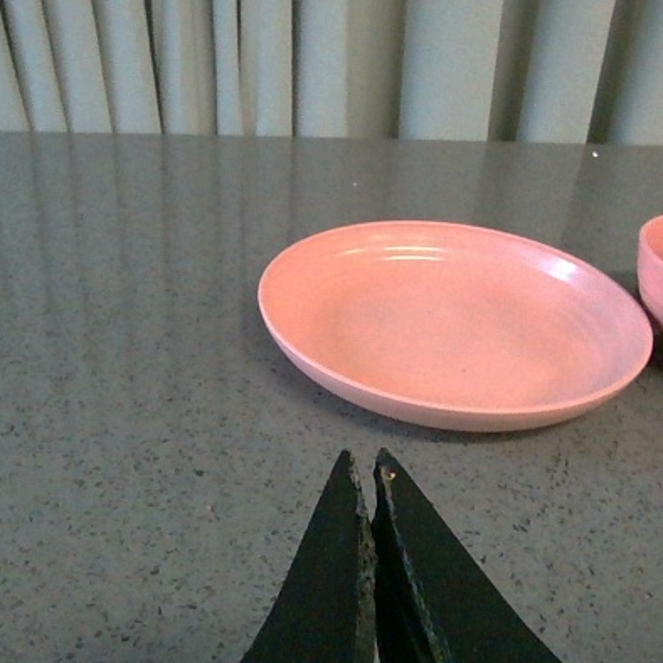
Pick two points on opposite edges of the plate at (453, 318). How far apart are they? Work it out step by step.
Physical size ≈ 18.0 cm
Edge pixels: (257, 291), (646, 362)
Size in pixels = sqrt((646 - 257)^2 + (362 - 291)^2) = 395 px
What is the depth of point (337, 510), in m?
0.083
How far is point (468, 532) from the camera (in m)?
0.237
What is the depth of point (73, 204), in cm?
53.3
